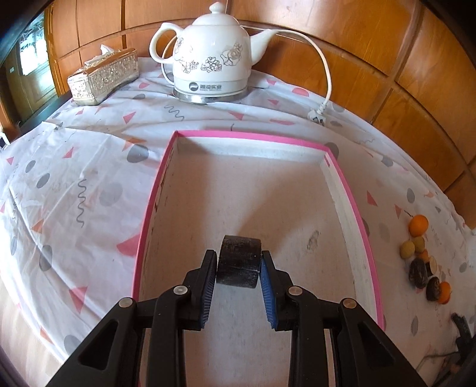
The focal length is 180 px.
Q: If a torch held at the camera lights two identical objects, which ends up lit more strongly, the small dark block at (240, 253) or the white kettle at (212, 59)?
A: The small dark block
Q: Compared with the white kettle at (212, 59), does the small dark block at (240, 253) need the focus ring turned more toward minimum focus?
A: Yes
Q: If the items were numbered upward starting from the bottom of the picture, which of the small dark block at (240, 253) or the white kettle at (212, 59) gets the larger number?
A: The white kettle
